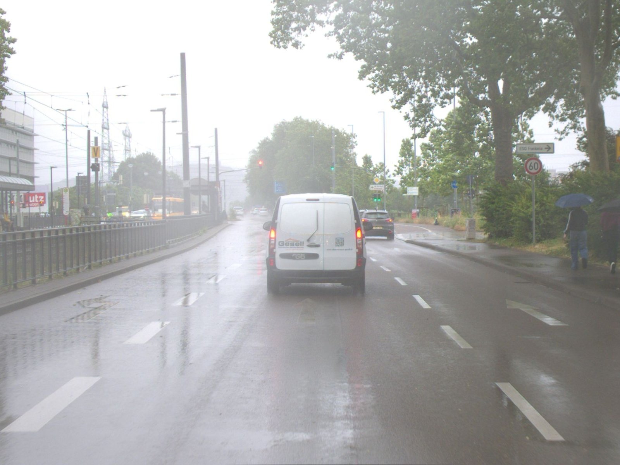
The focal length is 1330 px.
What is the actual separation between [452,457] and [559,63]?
33772 mm

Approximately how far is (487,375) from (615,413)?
20319 mm

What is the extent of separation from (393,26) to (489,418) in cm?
4093

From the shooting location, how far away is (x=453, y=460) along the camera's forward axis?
275 inches

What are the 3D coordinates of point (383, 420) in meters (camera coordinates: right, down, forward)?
(0.47, 1.18, 8.40)

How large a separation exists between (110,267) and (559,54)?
16.8 m

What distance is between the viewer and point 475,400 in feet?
30.8

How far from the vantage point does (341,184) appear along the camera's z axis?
22535mm

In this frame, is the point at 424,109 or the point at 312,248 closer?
the point at 312,248

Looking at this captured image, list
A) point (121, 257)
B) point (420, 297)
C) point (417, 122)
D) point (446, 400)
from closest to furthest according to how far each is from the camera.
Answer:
point (446, 400), point (420, 297), point (121, 257), point (417, 122)

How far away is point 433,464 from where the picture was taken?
699 cm

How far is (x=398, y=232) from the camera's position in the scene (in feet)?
208

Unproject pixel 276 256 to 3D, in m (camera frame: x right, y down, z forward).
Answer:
(-0.57, 0.40, 22.24)

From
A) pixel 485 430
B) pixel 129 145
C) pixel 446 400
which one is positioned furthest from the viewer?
pixel 129 145

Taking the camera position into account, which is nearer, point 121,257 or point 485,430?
point 485,430

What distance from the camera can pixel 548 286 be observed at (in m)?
25.3

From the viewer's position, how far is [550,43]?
4060 centimetres

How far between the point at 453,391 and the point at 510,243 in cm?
4099

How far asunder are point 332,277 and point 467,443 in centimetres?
1536

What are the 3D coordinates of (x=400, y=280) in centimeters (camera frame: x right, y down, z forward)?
(179, 95, 2639)

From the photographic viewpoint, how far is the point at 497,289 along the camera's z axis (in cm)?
2415

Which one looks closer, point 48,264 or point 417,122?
point 48,264

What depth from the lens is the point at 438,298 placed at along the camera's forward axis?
69.6ft
